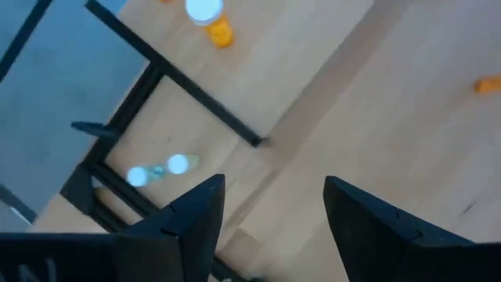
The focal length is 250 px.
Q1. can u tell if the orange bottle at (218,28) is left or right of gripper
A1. left

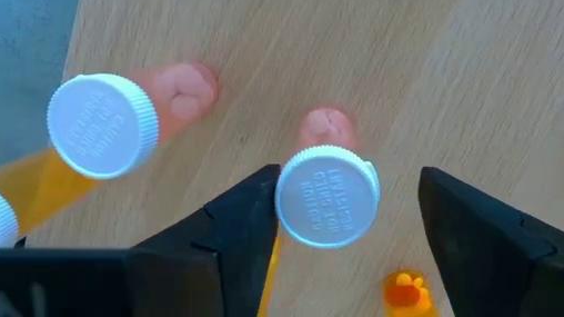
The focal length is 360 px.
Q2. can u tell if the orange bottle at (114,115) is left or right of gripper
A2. left

